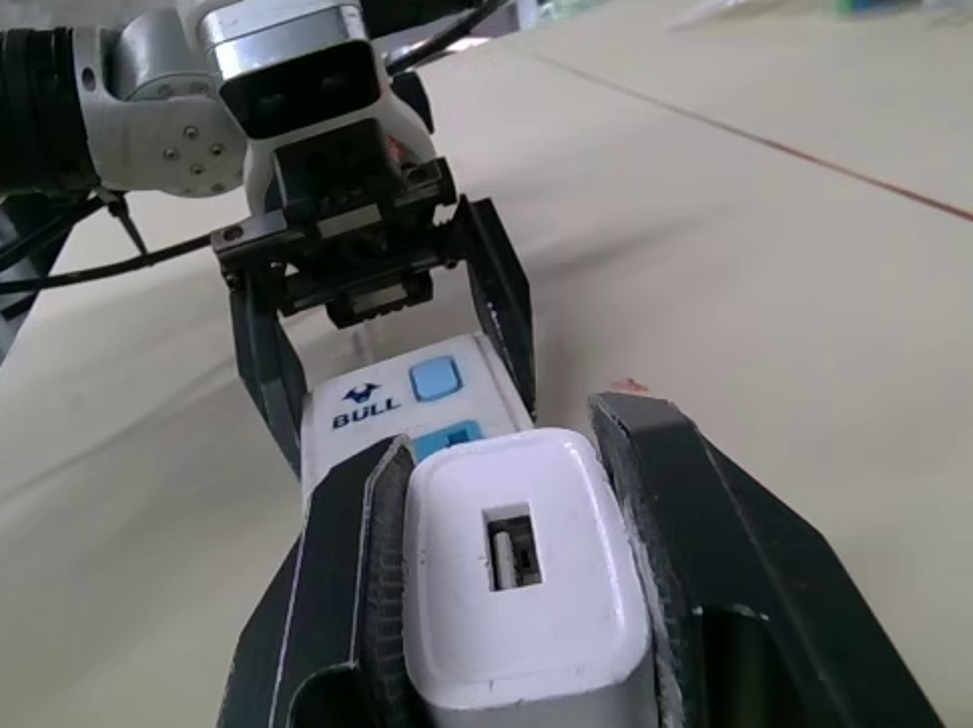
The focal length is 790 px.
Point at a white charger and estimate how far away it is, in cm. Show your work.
Pixel: (524, 608)
Opposite edges: (405, 630), (645, 609)
Apparent size = √((645 − 405)² + (630 − 609)²) = 241 px
Physical size ≈ 2.2 cm
Depth = focal length × physical size / apparent size = 790 × 2.2 / 241 = 7.2 cm
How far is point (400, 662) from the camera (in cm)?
7.1
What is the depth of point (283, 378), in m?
0.223
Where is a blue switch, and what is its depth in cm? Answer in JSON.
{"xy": [436, 378], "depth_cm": 20.6}
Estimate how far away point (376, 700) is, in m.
0.064
